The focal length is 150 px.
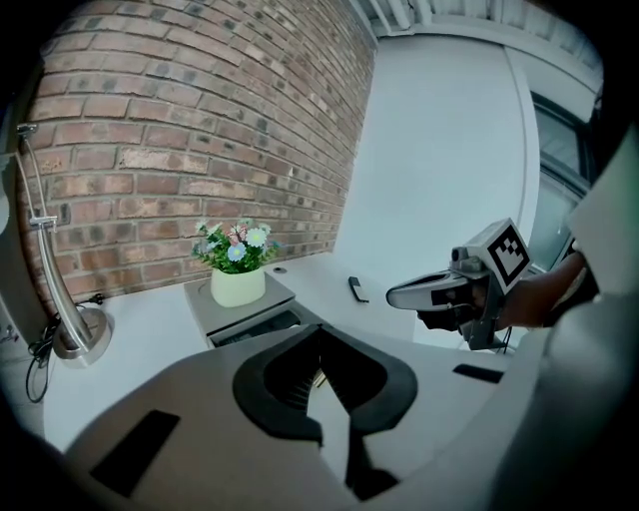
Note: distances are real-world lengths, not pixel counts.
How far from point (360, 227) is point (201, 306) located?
93.8 centimetres

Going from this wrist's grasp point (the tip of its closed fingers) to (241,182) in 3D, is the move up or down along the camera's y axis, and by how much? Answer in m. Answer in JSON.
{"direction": "up", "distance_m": 0.278}

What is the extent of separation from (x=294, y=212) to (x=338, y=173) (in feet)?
1.316

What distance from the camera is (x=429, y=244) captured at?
76.5 cm

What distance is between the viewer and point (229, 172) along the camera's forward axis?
38.2 centimetres

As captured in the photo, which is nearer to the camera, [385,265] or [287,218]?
[287,218]

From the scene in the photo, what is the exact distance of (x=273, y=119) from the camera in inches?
16.05

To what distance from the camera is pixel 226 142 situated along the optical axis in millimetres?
336

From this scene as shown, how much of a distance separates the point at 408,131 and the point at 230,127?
38.95 inches

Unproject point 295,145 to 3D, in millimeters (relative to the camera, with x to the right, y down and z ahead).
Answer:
(-92, -428, 524)

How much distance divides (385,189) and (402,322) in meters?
0.770

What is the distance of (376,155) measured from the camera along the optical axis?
846mm

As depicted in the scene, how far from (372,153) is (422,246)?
0.671 metres

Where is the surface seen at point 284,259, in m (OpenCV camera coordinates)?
(-0.165, 0.036, 0.716)

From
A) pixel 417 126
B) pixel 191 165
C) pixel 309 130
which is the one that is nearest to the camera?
pixel 191 165

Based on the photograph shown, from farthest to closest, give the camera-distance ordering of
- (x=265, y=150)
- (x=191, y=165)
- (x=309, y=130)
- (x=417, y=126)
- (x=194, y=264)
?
(x=417, y=126) → (x=309, y=130) → (x=265, y=150) → (x=194, y=264) → (x=191, y=165)

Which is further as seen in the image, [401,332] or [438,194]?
[438,194]

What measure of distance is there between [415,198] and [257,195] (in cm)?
84.6

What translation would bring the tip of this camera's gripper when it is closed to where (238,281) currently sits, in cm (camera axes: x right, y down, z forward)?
(-17.2, 0.7, 17.6)

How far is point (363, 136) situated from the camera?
86.1 cm

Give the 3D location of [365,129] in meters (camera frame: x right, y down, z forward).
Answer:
(0.328, -0.850, 0.843)

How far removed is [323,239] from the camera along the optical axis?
3.094ft

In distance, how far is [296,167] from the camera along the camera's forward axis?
0.574 m

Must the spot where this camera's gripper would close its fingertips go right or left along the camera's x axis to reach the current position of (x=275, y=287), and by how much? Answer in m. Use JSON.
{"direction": "left", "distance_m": 0.129}

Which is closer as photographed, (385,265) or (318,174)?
(318,174)

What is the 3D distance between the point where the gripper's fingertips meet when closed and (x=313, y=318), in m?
0.278

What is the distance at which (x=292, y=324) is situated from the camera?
0.325 metres
